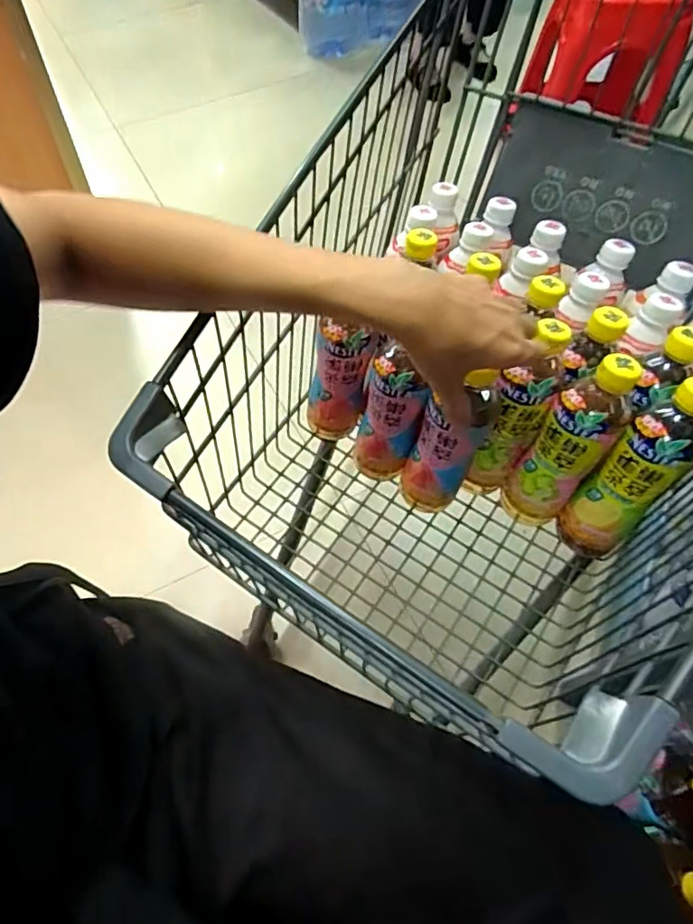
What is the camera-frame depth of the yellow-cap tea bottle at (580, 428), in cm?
55.4
